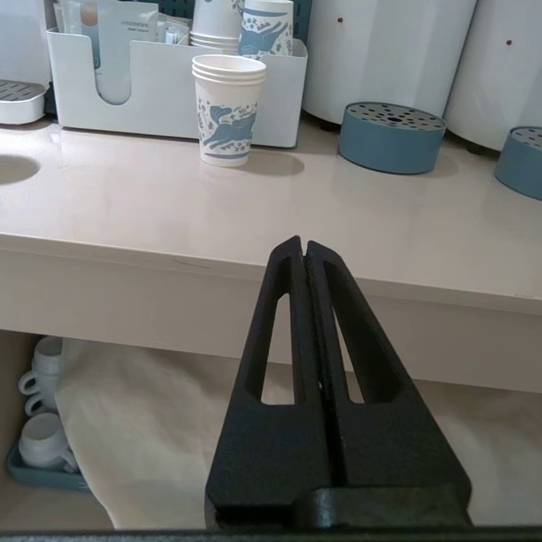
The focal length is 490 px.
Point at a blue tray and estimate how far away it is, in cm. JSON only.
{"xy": [31, 476], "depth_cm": 71.7}
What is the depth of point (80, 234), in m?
0.378
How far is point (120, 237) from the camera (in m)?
0.380
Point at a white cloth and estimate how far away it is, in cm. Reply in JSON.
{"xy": [142, 396], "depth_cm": 67.3}
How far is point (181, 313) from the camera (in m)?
0.403
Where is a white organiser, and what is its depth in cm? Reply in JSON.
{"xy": [156, 114], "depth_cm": 55.9}
